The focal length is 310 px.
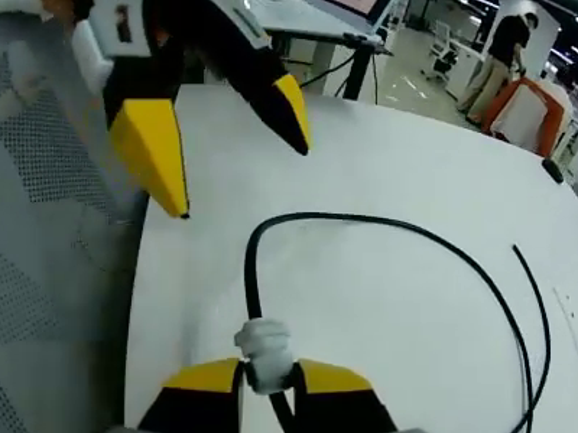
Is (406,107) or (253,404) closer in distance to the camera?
(253,404)

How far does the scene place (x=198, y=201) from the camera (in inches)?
12.24

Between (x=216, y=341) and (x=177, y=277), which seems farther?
(x=177, y=277)

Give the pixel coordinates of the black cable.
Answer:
(390,221)

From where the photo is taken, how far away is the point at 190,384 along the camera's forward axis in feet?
0.264

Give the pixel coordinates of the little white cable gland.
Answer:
[266, 344]

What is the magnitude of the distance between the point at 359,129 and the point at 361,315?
1.118ft

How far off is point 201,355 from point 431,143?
0.535m

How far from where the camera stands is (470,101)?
2.982 m

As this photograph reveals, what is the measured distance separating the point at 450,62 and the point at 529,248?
421.9 centimetres

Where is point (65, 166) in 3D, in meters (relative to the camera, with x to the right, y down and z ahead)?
(-0.182, -0.043, 0.199)

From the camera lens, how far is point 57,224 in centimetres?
18.5

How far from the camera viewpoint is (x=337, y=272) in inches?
11.24

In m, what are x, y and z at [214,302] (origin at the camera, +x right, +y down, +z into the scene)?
(-0.061, 0.071, 0.239)

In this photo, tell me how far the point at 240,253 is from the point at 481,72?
3.656 metres

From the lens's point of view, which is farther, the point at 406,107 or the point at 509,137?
the point at 406,107

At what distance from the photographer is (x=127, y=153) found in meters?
0.105

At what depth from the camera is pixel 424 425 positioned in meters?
0.193

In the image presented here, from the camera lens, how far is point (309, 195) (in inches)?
13.86
